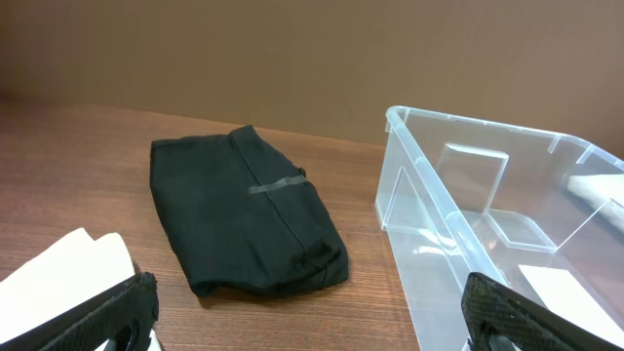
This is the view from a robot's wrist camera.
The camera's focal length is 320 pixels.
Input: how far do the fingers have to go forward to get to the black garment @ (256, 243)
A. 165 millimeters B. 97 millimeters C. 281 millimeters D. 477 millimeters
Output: A.
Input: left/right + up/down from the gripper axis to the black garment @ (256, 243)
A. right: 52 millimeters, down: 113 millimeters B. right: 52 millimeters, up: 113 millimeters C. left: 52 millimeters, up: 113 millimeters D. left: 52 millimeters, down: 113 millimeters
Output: D.
